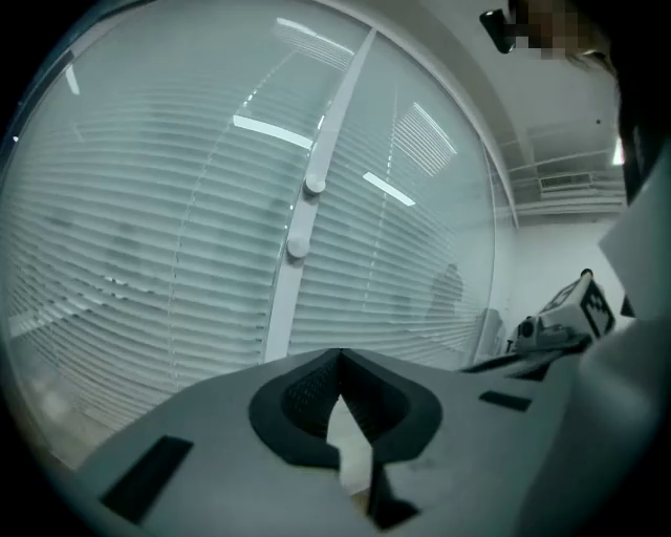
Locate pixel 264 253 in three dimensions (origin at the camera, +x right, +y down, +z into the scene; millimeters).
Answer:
(-114, -25, 236)

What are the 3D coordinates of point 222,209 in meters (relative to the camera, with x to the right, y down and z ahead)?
(-0.174, -0.091, 0.203)

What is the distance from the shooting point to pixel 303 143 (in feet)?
0.811

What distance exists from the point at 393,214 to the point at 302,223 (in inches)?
9.16

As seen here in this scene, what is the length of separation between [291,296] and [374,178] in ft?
1.002

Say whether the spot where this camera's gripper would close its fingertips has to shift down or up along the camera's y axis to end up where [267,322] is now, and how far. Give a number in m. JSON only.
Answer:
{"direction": "down", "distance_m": 0.029}

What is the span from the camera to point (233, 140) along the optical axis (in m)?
0.194

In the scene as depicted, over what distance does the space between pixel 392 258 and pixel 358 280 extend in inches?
4.22

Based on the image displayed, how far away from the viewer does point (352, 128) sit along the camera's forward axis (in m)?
0.293

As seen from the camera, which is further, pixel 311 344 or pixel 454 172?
pixel 454 172

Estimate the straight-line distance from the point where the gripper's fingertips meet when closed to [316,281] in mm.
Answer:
176

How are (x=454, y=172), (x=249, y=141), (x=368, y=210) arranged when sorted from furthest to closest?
(x=454, y=172), (x=368, y=210), (x=249, y=141)

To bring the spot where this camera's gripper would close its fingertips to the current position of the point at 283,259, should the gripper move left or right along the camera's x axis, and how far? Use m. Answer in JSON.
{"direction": "left", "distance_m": 0.085}

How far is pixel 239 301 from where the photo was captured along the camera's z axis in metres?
0.223

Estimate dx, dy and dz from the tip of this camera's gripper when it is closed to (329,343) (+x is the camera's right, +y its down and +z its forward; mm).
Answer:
(-22, 95, 186)

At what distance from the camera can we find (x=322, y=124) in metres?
0.233

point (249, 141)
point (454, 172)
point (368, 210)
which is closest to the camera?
point (249, 141)

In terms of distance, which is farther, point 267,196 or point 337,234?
point 337,234

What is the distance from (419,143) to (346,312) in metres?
0.573

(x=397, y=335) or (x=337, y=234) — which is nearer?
(x=337, y=234)

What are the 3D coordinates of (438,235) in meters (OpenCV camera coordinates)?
(0.325, -0.107, 0.447)

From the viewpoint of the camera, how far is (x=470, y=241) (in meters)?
0.576

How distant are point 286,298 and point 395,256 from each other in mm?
263

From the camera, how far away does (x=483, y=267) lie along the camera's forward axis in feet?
2.266

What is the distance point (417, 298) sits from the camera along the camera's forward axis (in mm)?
410

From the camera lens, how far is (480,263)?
660 millimetres

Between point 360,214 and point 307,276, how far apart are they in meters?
0.164
